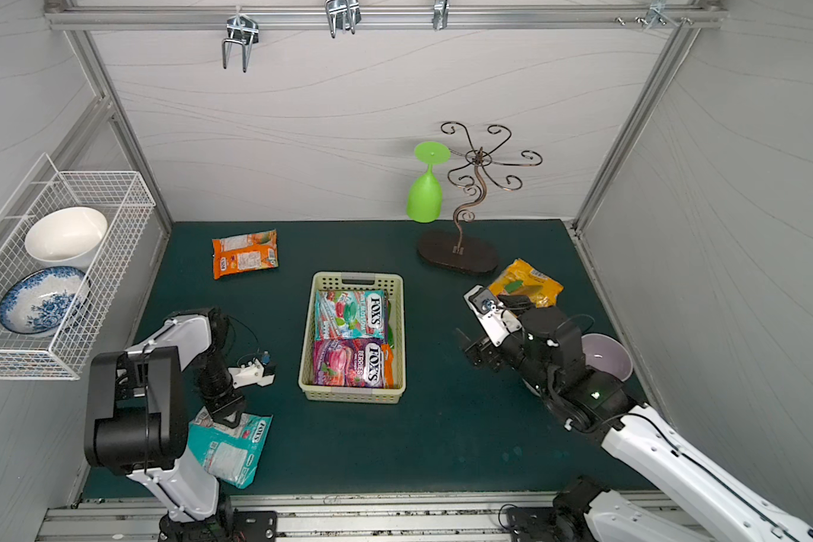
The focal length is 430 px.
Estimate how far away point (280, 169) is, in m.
1.167
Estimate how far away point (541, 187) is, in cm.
119.9
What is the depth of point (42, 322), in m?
0.648
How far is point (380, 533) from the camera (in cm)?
76.6
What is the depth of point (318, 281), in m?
1.024
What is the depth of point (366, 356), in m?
0.918
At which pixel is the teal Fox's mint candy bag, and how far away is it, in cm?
(341, 314), 96.8 cm
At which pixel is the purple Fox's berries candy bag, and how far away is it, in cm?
(352, 362), 90.6 cm
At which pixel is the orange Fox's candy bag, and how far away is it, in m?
(235, 253), 1.151 m
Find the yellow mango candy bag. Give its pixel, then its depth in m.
(519, 279), 1.065 m
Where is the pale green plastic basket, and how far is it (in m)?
(353, 336), 0.939 m
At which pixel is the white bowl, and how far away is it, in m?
(61, 236), 0.723 m
